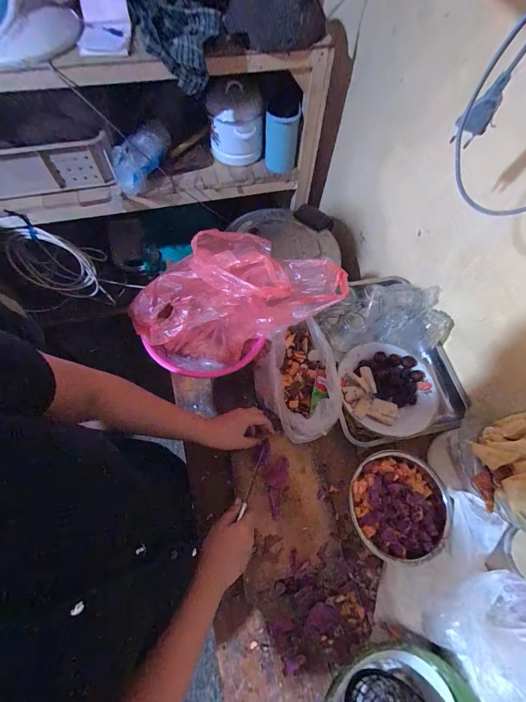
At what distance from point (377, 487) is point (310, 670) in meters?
0.304

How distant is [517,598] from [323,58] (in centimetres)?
123.6

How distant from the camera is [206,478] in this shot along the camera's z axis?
0.594 metres

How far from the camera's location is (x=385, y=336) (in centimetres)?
67.8

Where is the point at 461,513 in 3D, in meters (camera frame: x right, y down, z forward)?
(0.331, 0.271, 0.499)

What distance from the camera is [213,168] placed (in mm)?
1050

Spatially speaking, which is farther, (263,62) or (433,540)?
(263,62)

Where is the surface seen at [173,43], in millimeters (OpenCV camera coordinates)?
(-218, -751, 730)

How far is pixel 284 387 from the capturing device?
62.8 cm

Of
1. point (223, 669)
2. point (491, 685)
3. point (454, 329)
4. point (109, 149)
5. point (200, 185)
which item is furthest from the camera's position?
point (200, 185)

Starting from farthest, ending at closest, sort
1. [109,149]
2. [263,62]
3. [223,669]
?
1. [109,149]
2. [263,62]
3. [223,669]

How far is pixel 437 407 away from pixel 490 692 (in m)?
0.410

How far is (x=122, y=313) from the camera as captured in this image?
136.5 centimetres

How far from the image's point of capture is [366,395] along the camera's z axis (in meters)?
0.639

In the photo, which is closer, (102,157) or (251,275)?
(251,275)

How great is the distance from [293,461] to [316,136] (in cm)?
106.6

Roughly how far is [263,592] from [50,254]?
4.309 ft

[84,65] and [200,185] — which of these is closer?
[84,65]

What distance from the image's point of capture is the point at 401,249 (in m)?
0.811

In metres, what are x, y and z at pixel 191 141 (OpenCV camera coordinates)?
(-0.261, -0.761, 1.086)

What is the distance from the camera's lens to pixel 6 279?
3.815 feet

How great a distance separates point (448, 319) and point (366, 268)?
0.352m

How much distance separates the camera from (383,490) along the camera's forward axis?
0.505 metres
